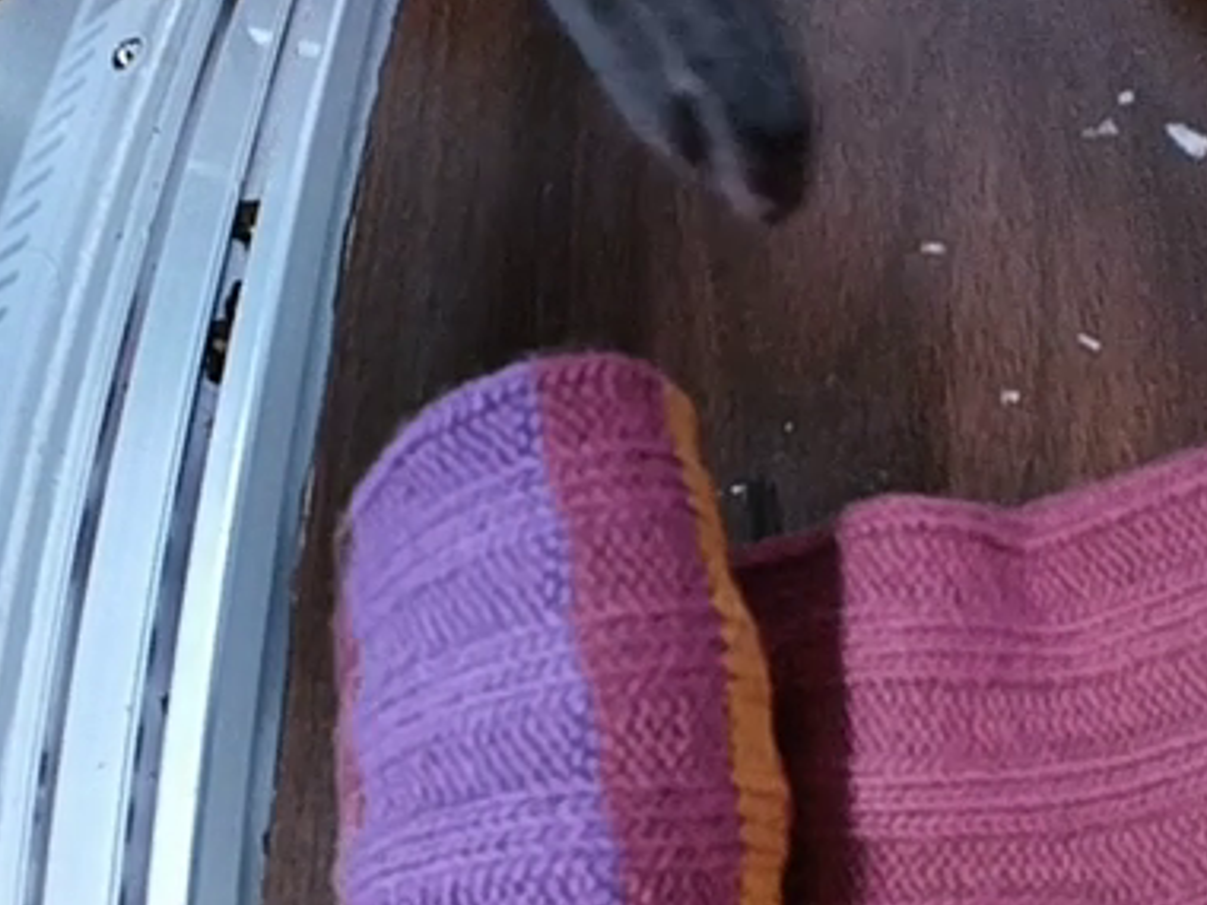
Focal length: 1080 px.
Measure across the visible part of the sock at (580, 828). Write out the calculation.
Actual size: about 3.4 cm
Edge pixels: (344, 828), (786, 828)
Apparent size = 786 - 344 = 442 px
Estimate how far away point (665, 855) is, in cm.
7.0
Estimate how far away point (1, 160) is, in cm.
27.7
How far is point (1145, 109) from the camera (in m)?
0.10
